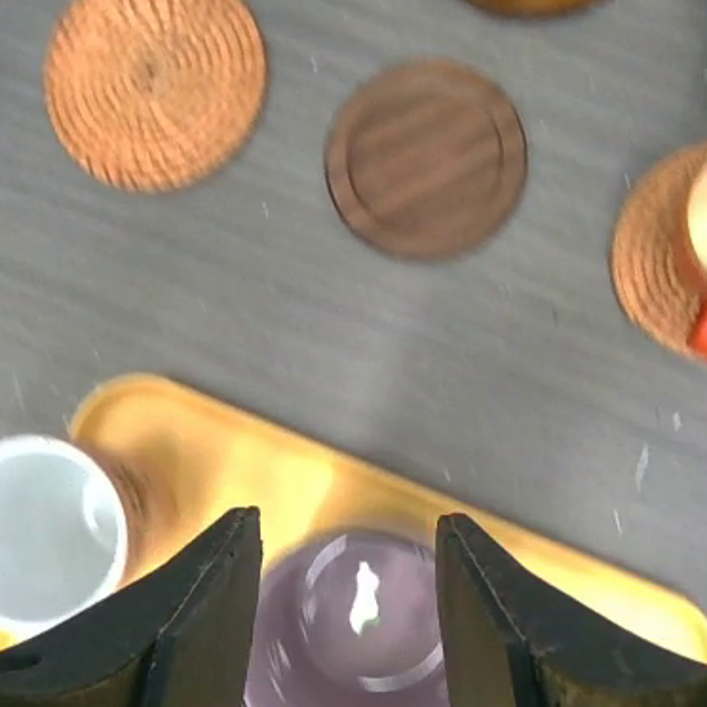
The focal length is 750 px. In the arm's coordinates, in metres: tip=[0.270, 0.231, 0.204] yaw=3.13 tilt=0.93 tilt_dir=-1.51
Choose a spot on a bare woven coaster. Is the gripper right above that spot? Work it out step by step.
Bare woven coaster: at (158, 50)
Going straight down, the gripper lands at: (390, 495)
Gap right in the image ≈ -0.106 m
Gap up in the image ≈ 0.207 m
Image right, in the arm's axes = (cos(yaw), sin(yaw)) = (cos(3.13), sin(3.13)) = (-1.000, 0.012)
Image up, in the arm's axes = (-sin(yaw), cos(yaw)) = (-0.012, -1.000)
Move = gap right · image right + gap up · image up = -0.106 · (-1.000, 0.012) + 0.207 · (-0.012, -1.000) = (0.104, -0.208) m
New position = tip + move = (0.270, 0.231) + (0.104, -0.208) = (0.374, 0.023) m
Length of the move = √(0.104² + (-0.208)²) = 0.233 m
Lined up (within 0.02 m)? 0.233 ≥ 0.02, so no
